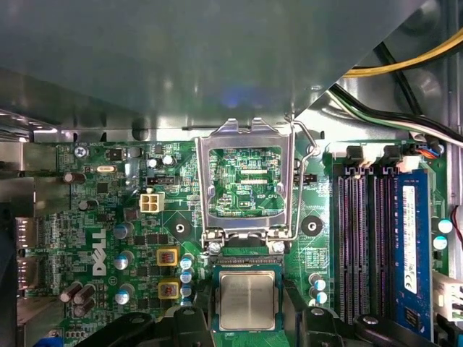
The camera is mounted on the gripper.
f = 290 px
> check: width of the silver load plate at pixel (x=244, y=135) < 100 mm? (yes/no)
yes
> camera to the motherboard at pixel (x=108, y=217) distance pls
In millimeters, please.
163
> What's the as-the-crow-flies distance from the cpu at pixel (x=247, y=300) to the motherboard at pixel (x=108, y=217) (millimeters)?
91
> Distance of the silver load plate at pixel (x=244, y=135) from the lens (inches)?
5
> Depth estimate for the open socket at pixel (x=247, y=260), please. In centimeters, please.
16
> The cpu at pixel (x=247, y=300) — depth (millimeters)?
153
